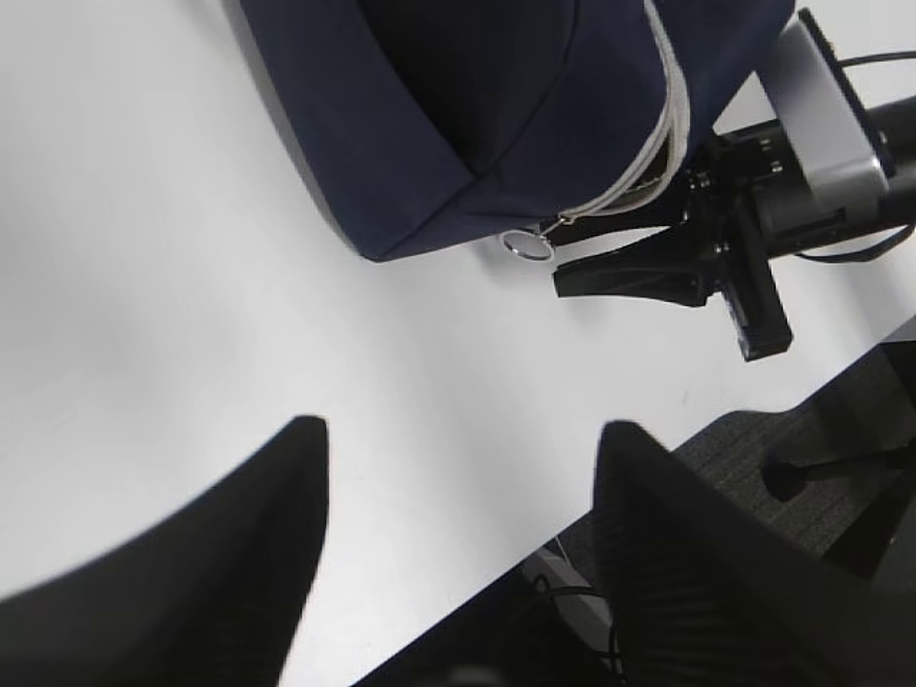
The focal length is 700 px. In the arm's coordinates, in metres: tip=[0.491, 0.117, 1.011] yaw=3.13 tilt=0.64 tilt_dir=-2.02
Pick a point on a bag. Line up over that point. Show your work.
Bag: at (473, 100)
Spot straight below the gripper: (312, 479)
Offset right in the image ≈ 0.030 m
Offset up in the image ≈ 0.130 m
Image right, in the arm's axes = (cos(yaw), sin(yaw)) = (cos(3.13), sin(3.13)) = (-1.000, 0.012)
Image up, in the arm's axes = (-sin(yaw), cos(yaw)) = (-0.012, -1.000)
Move = offset right · image right + offset up · image up = 0.030 · (-1.000, 0.012) + 0.130 · (-0.012, -1.000) = (-0.032, -0.130) m
Goal = tip + move = (0.491, 0.117) + (-0.032, -0.130) = (0.459, -0.013) m
Length of the move = √((-0.032)² + (-0.130)²) = 0.134 m
Lined up before moving (within 0.02 m)? 0.134 ≥ 0.02, so no
